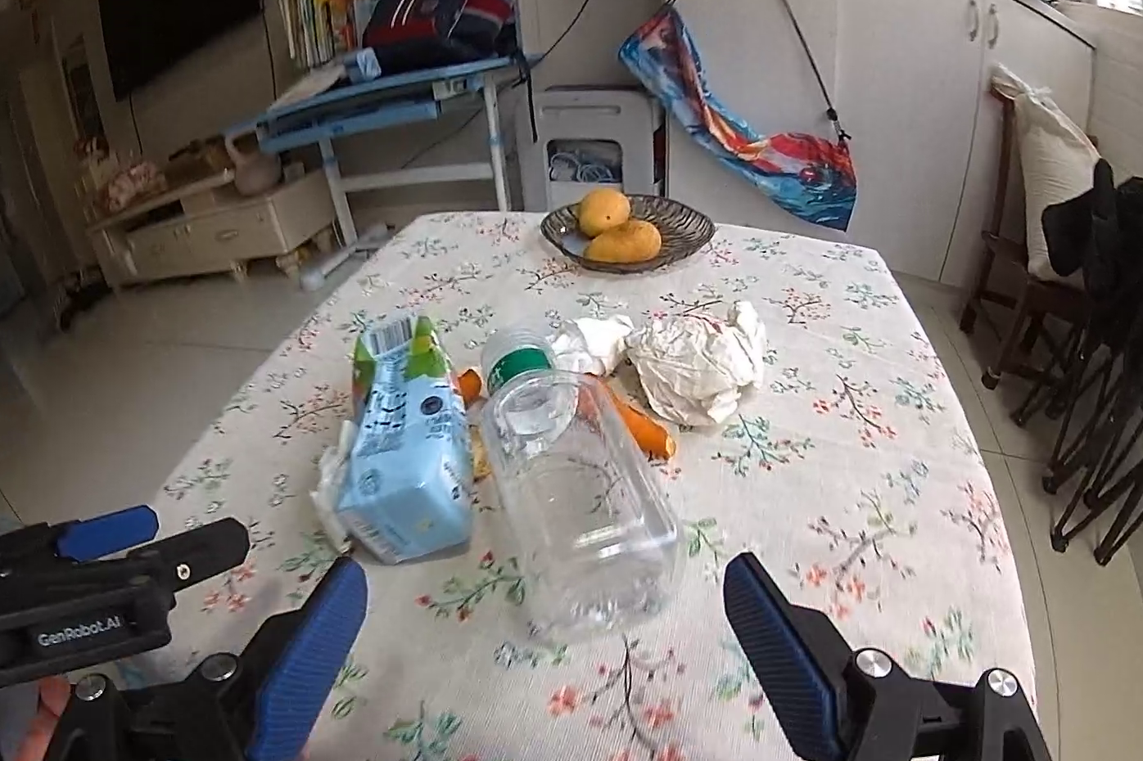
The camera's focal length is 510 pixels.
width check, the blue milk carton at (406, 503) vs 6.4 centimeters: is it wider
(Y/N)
N.
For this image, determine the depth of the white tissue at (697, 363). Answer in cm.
25.0 centimeters from the camera.
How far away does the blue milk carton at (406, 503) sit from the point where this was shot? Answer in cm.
I'd say 18.2 centimeters.
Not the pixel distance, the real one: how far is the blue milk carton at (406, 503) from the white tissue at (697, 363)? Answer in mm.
I'd say 159 millimeters.
